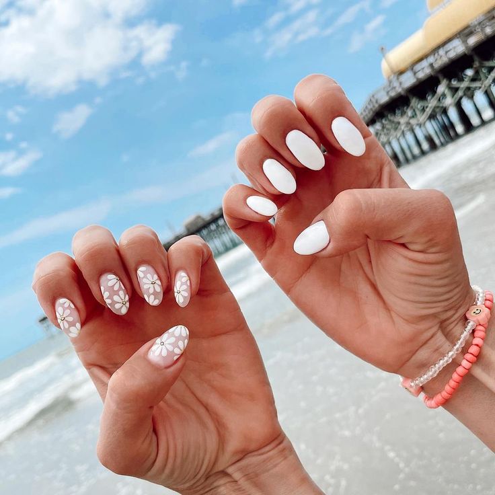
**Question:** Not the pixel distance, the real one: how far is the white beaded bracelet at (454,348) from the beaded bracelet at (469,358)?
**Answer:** I get 0.7 cm.

